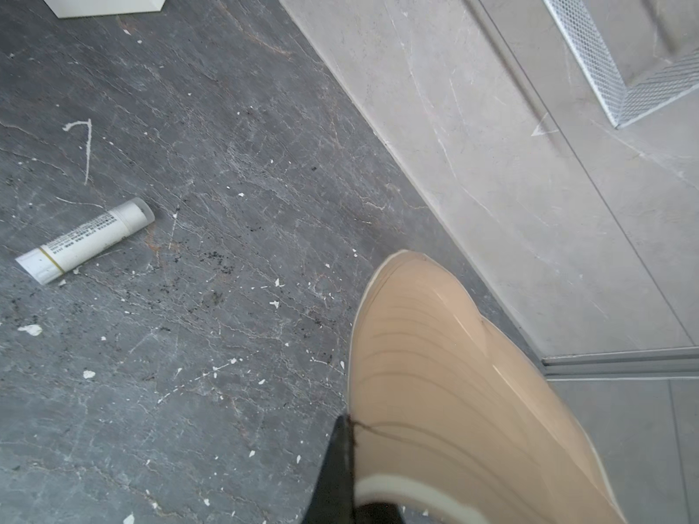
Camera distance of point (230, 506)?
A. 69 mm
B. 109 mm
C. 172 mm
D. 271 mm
D. 271 mm
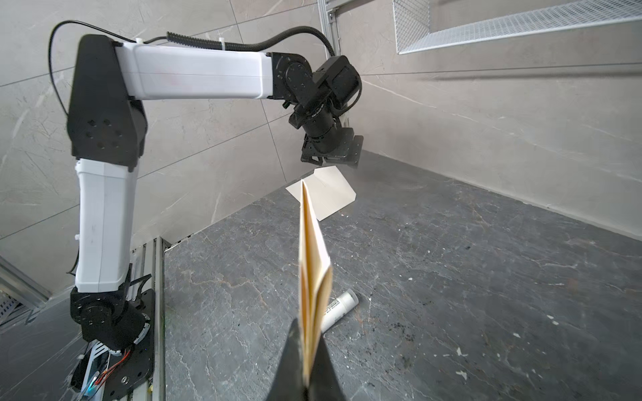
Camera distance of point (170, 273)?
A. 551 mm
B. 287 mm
A. 551 mm
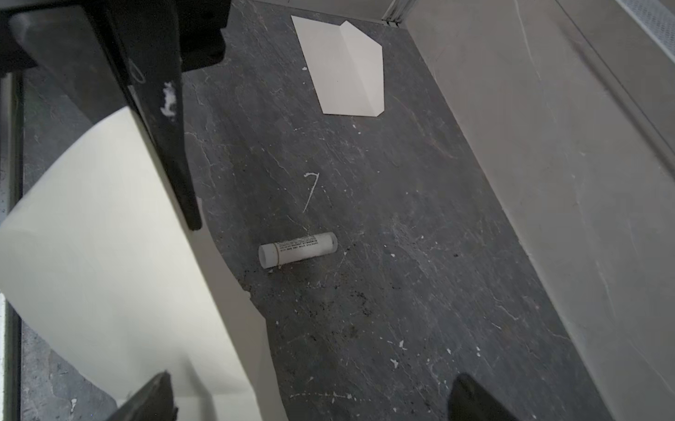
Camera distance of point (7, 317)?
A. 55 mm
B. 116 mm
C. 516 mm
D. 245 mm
D. 245 mm
